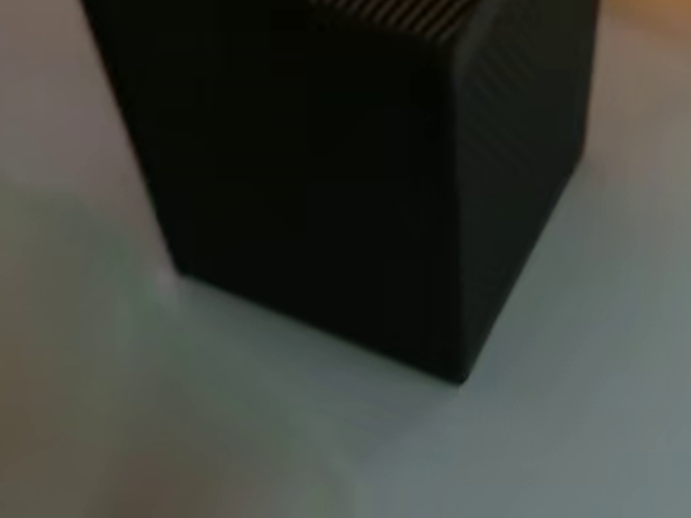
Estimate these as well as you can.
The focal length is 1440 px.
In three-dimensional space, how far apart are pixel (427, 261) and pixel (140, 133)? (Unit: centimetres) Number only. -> 5.9
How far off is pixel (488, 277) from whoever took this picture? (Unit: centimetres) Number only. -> 29.0
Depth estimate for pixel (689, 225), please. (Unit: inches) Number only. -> 12.6
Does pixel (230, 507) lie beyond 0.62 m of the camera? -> no
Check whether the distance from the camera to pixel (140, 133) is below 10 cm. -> no
